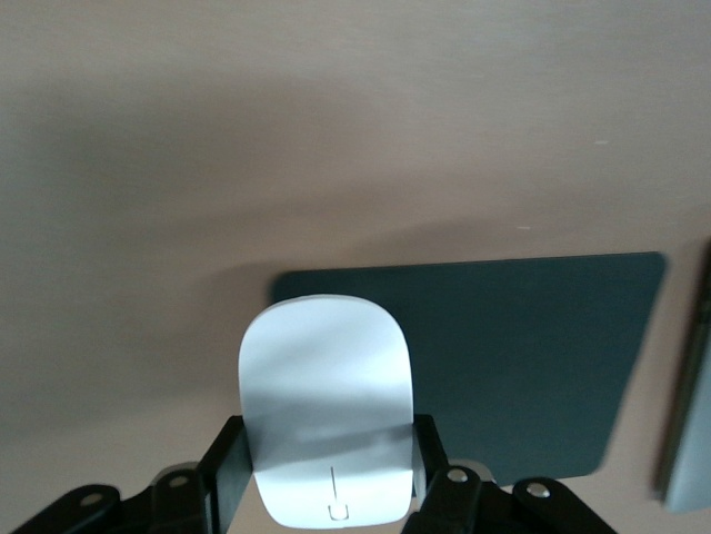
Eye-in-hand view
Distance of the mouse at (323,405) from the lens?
about 0.151 m
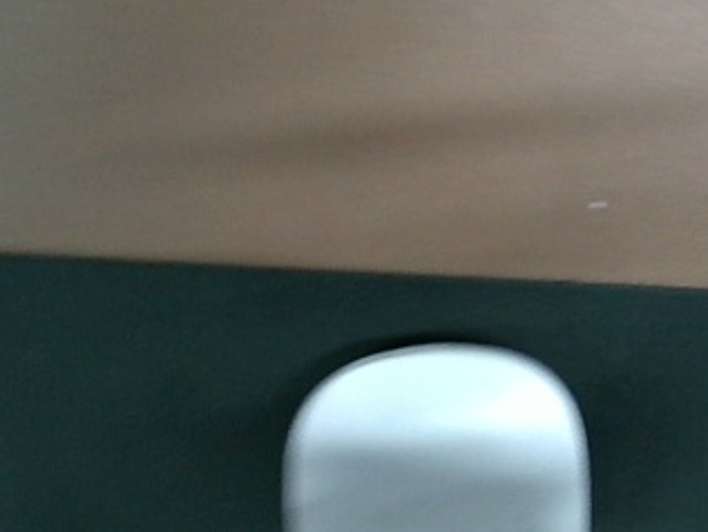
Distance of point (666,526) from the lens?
about 0.190 m
